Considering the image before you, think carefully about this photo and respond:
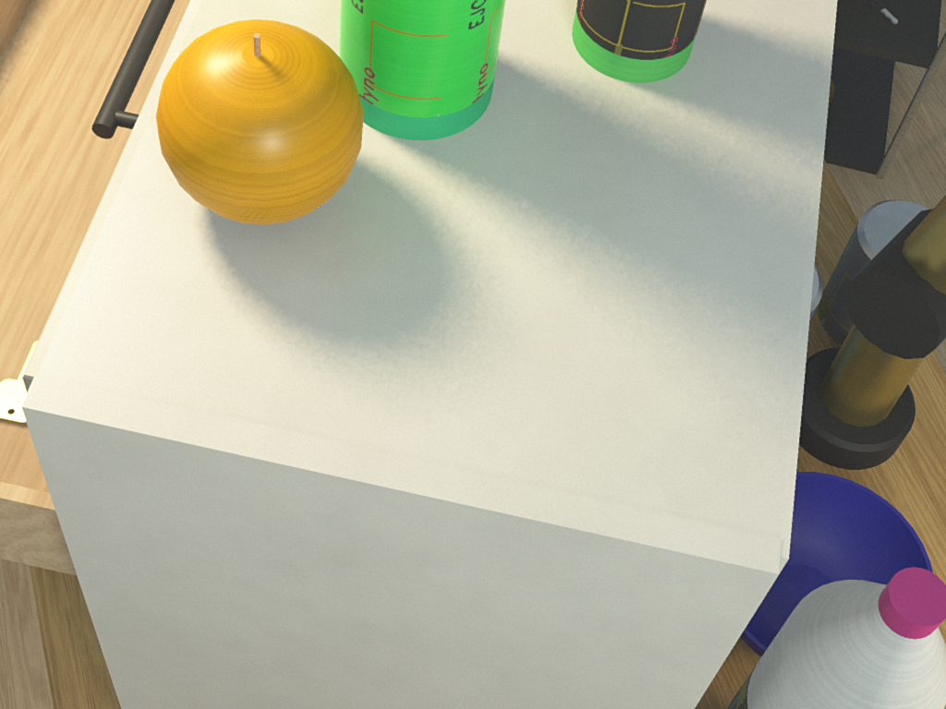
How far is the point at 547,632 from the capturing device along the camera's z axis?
62.5 cm

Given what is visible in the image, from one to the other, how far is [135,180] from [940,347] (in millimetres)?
1755

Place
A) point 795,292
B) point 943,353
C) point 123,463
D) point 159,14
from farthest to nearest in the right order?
point 943,353 > point 159,14 > point 795,292 > point 123,463

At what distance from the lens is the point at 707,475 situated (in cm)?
56.1

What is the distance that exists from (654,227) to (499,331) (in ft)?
0.29

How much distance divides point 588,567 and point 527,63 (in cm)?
24.3

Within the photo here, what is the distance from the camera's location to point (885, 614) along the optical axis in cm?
69.3

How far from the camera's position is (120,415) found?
1.811ft

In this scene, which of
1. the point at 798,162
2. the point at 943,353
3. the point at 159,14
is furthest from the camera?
the point at 943,353

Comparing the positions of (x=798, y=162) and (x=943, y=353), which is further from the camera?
(x=943, y=353)

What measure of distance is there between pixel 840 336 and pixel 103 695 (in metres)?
0.61

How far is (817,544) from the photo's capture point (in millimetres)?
1039

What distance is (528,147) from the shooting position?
644mm

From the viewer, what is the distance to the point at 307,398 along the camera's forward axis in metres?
0.56

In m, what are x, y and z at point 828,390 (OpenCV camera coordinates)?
(0.260, 0.026, 1.065)

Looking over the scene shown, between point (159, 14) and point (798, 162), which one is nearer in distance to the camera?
point (798, 162)

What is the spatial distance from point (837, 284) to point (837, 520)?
0.19 metres

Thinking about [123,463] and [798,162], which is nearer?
[123,463]

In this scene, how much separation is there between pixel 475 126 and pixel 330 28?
0.09 m

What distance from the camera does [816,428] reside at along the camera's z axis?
1.06 m

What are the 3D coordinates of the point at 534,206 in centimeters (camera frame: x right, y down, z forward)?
(2.6, -6.4, 62.6)

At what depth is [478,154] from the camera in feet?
2.10

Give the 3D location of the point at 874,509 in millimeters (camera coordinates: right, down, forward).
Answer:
(279, 108, 1015)
